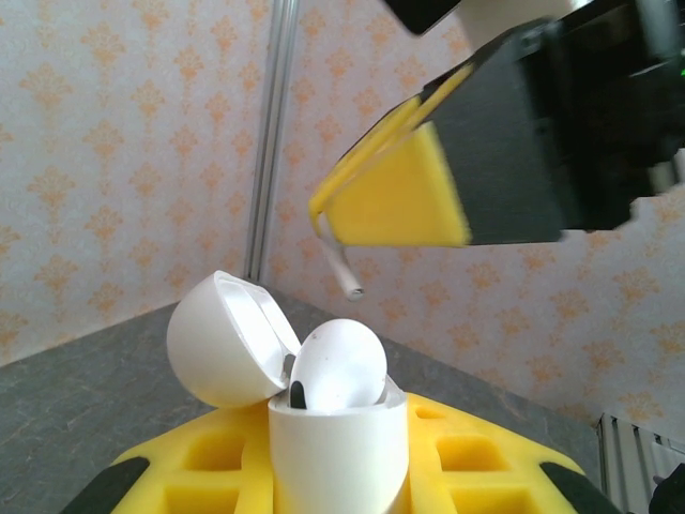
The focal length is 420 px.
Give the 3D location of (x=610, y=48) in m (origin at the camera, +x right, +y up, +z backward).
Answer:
(0.079, 0.060, -0.120)

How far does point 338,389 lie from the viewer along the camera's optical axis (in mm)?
66

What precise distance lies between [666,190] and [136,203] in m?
0.691

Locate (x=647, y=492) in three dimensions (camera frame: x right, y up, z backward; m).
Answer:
(0.392, -0.296, -0.529)

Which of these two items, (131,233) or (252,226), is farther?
(252,226)

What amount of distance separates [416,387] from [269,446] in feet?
2.060

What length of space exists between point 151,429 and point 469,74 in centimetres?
51.1

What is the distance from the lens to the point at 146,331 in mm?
668

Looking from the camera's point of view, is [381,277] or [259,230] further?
[259,230]

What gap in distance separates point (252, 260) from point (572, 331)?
0.645m

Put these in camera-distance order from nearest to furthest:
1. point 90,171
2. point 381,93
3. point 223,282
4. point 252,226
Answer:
point 223,282 → point 90,171 → point 381,93 → point 252,226

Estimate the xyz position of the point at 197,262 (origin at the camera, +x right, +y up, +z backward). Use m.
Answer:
(-0.275, -0.010, -0.828)

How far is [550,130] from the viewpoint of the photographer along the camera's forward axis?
128 mm

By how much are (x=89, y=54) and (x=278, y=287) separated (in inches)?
22.34

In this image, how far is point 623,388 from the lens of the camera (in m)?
0.653

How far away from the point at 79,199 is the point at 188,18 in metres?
0.322

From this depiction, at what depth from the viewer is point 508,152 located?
116 millimetres

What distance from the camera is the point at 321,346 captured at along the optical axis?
0.236 feet

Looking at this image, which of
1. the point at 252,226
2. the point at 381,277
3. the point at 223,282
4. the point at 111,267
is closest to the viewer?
the point at 223,282

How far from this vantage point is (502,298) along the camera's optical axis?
71.8 centimetres

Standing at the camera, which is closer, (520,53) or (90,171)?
(520,53)

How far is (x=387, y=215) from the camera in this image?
0.394ft

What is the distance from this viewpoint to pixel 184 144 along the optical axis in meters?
0.714
